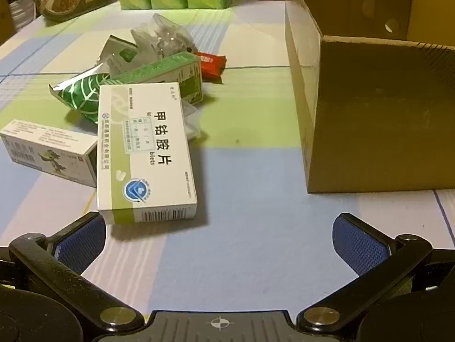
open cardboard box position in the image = x=411, y=99
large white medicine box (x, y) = x=146, y=153
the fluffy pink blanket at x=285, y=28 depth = not found
